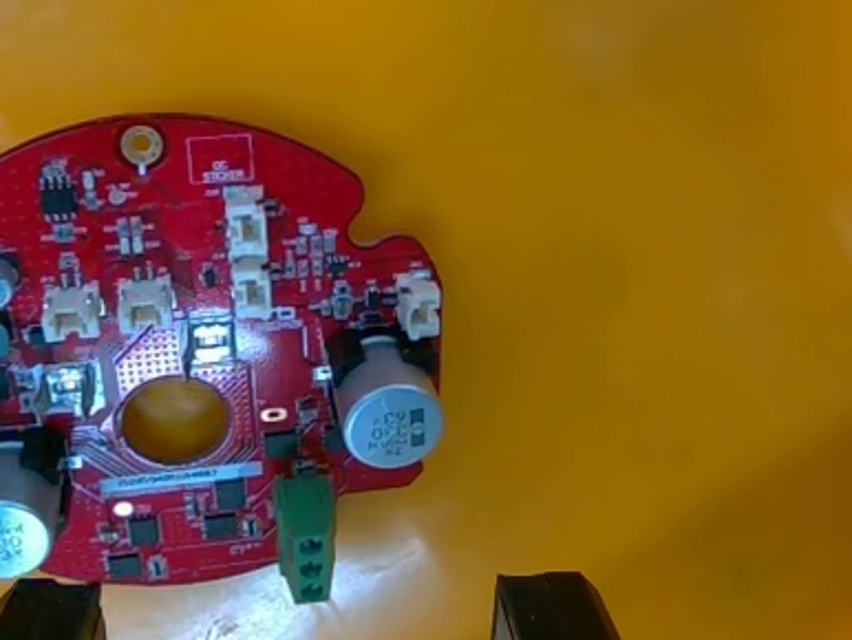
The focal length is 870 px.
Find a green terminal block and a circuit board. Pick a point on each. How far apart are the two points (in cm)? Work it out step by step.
Green terminal block: pixel (303, 510), depth ≈ 14.6 cm
Circuit board: pixel (60, 285), depth ≈ 13.2 cm
Gap across the image ≈ 5.4 cm
Depth gap = 14.6 - 13.2 = 1.4 cm
Straight-line distance = √(gap across the image² + depth gap²) = √(5.4² + 1.4²) = 5.6 cm
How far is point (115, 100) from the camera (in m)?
0.14
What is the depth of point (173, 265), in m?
0.13
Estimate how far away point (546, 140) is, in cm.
14.9
